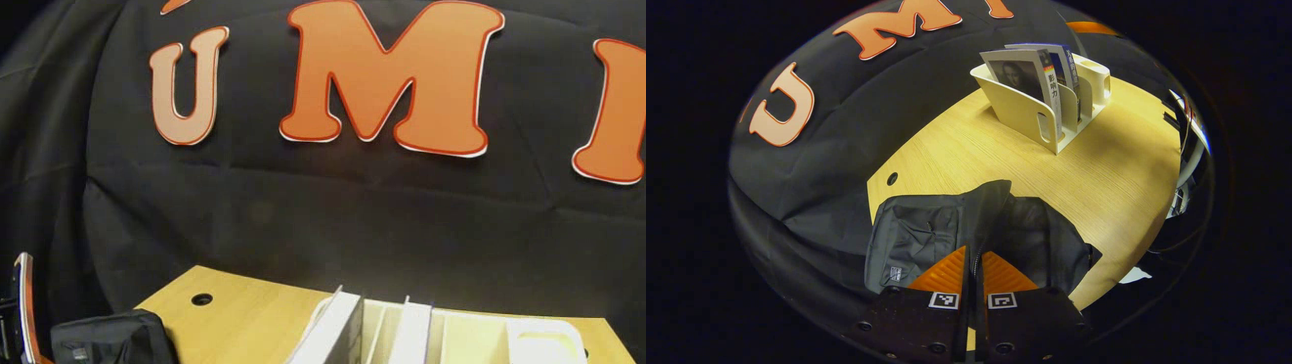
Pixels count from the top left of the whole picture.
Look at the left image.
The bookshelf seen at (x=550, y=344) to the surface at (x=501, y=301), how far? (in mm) about 321 millimetres
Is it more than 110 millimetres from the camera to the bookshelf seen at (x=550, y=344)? yes
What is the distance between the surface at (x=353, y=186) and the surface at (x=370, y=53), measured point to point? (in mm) about 266 millimetres
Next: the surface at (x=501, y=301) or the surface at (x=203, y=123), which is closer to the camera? the surface at (x=501, y=301)
